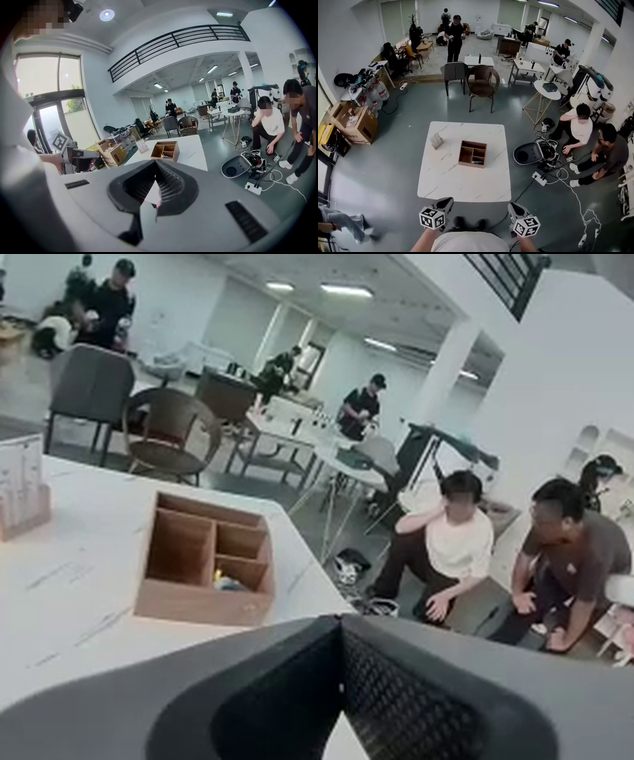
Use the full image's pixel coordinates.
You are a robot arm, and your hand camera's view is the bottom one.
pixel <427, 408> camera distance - 3.50 m
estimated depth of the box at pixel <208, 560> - 0.50 m
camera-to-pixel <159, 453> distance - 1.74 m
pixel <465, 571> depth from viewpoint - 1.87 m
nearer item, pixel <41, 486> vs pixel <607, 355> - Pixel <41, 486>
